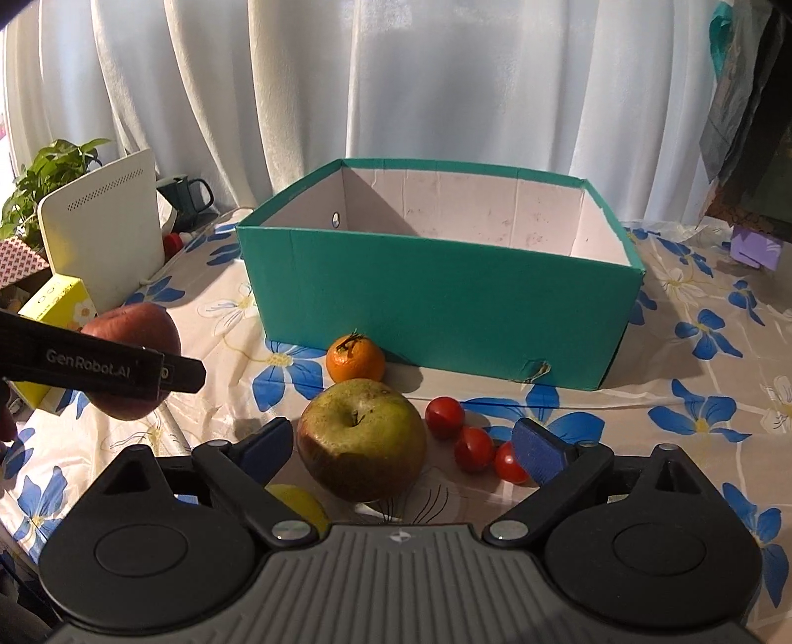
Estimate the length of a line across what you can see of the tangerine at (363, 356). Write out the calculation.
Real size ≈ 4.1 cm
Edge pixels: (325, 358), (385, 356)
Size in pixels = √((385 − 325)² + (358 − 356)²) = 60 px
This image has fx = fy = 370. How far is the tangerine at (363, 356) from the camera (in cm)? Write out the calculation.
Depth = focal length × real size / size in pixels = 370 × 4.1 / 60 = 25.3 cm
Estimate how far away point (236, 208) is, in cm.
57.9
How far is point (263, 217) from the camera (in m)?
0.277
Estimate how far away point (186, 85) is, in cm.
39.5
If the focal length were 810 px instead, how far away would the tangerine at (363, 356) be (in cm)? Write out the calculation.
Depth = focal length × real size / size in pixels = 810 × 4.1 / 60 = 55.3 cm
